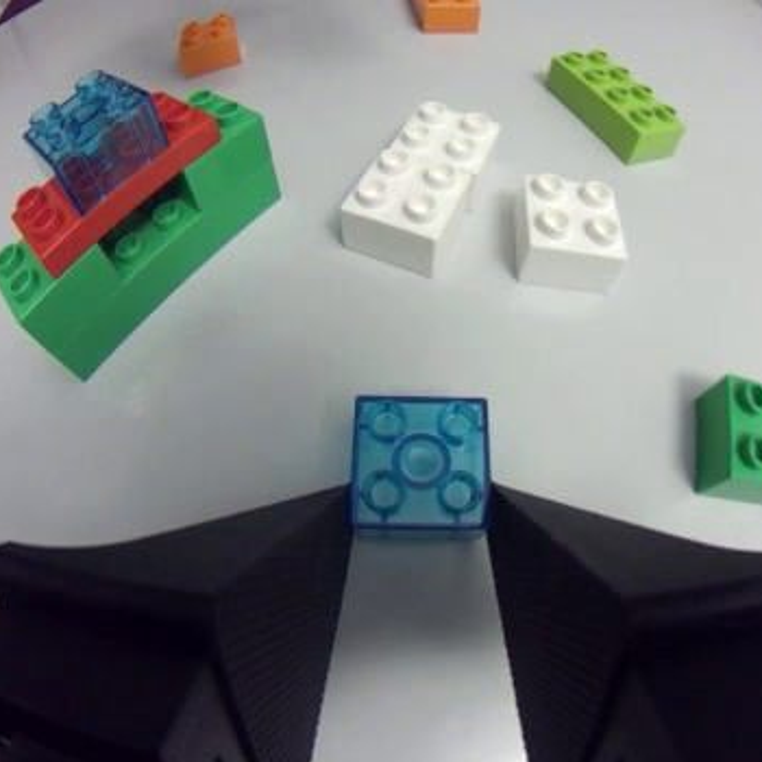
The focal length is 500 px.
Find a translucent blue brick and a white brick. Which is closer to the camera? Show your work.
Translucent blue brick: at (419, 482), depth: about 10.6 cm
White brick: at (406, 203), depth: about 13.8 cm
Comparison: 10.6 < 13.8
Closer: translucent blue brick
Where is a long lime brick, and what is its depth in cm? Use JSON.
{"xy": [636, 123], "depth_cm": 17.4}
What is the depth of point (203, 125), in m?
0.117
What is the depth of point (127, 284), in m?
0.127
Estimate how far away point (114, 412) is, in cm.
12.8
